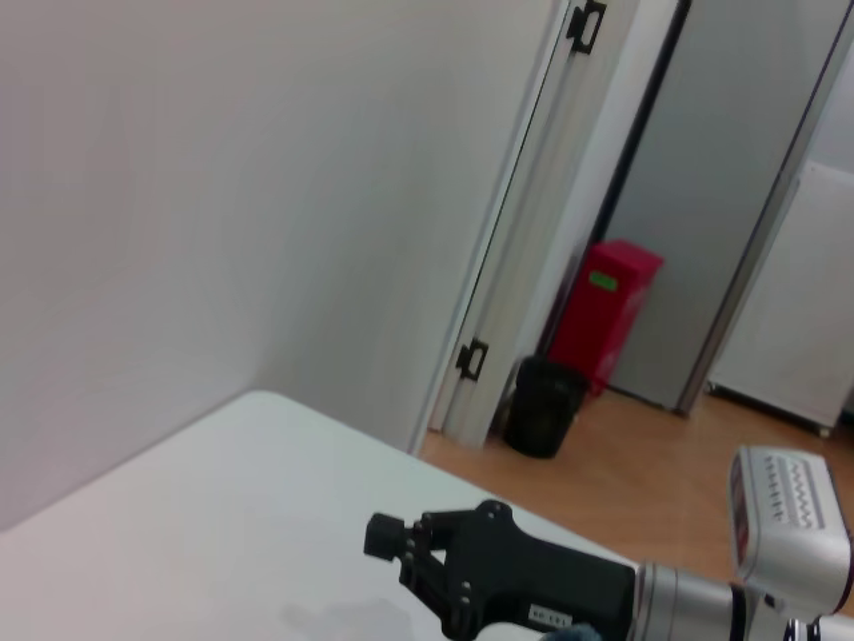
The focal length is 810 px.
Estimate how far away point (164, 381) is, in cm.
61.1
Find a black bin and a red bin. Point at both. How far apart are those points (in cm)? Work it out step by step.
Black bin: pixel (543, 405), depth ≈ 235.9 cm
Red bin: pixel (606, 313), depth ≈ 269.3 cm
Gap across the image ≈ 37.5 cm
Depth gap = 269.3 - 235.9 = 33.4 cm
Distance = √(gap across the image² + depth gap²) = √(37.5² + 33.4²) = 50.2 cm
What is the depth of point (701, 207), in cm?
287.8
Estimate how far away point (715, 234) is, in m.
2.879
